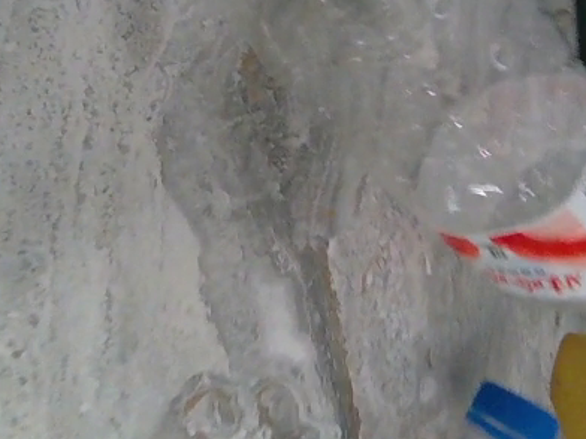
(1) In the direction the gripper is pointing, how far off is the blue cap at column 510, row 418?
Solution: 0.08 m.
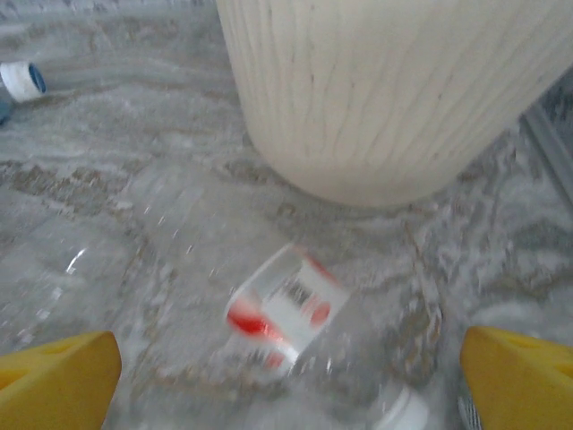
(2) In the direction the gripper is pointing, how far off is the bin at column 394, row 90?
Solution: 0.10 m.
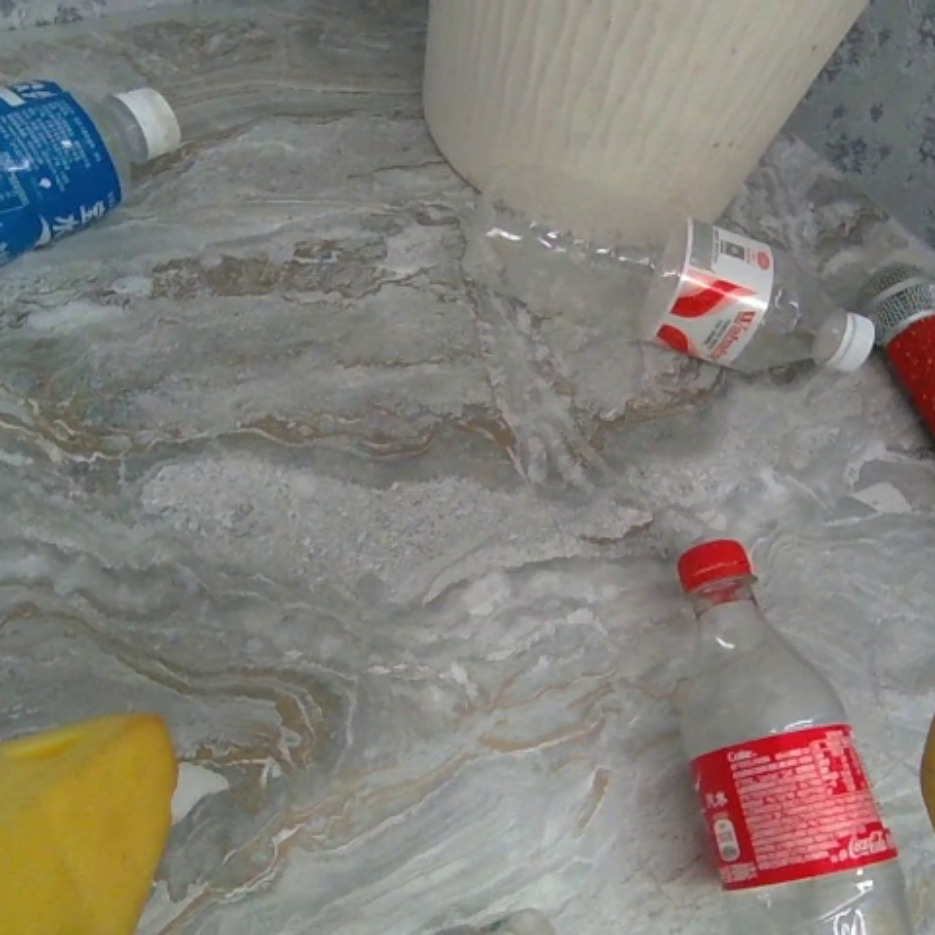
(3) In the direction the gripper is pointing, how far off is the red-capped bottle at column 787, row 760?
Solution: 0.13 m.
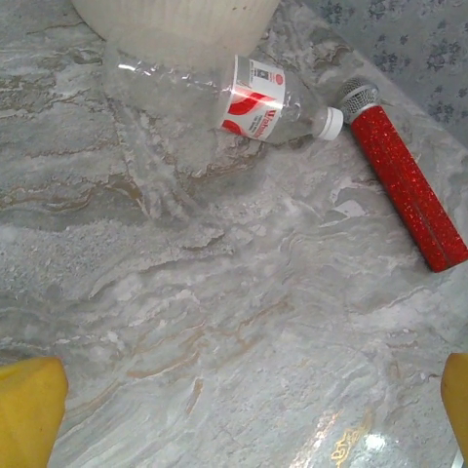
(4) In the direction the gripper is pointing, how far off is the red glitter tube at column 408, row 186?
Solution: 0.31 m.
